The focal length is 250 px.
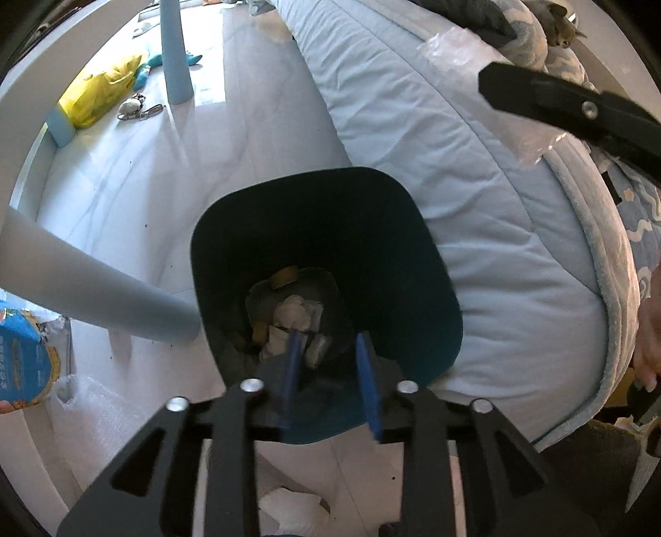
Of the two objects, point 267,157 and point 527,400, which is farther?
point 267,157

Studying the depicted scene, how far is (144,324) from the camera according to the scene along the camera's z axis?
231 mm

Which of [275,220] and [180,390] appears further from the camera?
[180,390]

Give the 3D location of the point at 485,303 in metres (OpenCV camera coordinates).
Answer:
(0.139, 0.026, 0.194)

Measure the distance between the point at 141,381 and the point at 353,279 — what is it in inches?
17.70

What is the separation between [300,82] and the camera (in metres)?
0.657

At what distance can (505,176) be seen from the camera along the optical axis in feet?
0.541

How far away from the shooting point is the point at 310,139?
59.1 cm

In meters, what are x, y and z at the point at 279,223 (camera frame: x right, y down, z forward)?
(-0.058, -0.059, 0.291)

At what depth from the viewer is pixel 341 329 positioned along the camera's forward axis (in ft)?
1.526

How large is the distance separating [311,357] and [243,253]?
22.3 centimetres

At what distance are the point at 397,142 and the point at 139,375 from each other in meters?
0.563

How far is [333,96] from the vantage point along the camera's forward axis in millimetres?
363

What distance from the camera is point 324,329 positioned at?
45.6cm

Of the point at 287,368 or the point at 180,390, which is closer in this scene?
the point at 287,368

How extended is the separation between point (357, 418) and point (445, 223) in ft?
0.646

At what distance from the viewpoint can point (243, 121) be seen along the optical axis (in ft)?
1.831

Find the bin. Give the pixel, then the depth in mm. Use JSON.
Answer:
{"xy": [326, 298], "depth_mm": 474}
